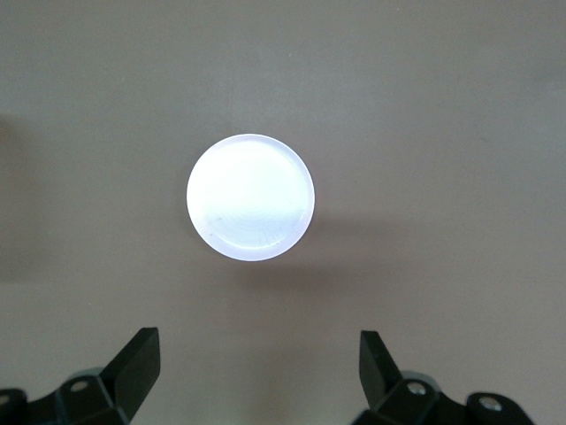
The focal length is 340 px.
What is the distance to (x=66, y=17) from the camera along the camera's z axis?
0.472 m

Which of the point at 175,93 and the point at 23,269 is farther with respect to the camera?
the point at 23,269

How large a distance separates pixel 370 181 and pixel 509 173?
8.19 inches

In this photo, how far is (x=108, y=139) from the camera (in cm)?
50.0

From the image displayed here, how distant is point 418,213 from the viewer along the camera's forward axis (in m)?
0.515

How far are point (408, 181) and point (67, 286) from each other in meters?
0.554

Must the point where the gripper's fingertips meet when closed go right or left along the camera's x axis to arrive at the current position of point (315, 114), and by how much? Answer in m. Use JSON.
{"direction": "right", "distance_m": 0.054}

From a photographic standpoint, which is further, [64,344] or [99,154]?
[64,344]

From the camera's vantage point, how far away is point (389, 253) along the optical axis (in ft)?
1.724

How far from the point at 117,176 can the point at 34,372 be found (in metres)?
0.365

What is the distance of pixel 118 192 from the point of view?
51.3 centimetres

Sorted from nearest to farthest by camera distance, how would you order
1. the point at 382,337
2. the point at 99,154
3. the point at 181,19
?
the point at 181,19, the point at 99,154, the point at 382,337

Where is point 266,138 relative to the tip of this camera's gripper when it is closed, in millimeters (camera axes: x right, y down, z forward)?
(-15, -166, 318)

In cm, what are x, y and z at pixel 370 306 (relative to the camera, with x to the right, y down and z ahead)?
(13.6, 14.7, 54.0)

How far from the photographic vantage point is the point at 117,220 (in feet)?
1.707

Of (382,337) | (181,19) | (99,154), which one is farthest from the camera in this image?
(382,337)

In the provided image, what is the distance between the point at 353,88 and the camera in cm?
48.6

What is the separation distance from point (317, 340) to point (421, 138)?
0.350 m

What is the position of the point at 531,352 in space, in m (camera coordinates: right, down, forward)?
(0.399, 0.225, 0.550)

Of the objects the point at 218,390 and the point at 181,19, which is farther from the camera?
the point at 218,390

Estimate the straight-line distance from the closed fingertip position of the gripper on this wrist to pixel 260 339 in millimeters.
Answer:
414

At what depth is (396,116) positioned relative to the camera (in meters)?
0.491

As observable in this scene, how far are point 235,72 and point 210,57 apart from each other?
41 mm

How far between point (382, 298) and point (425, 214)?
147 millimetres

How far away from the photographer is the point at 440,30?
47.1 centimetres

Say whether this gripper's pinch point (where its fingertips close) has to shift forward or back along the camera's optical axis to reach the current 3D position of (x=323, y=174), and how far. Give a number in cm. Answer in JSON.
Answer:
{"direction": "forward", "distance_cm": 34.3}

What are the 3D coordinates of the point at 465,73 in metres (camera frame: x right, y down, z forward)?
(0.256, -0.198, 0.481)
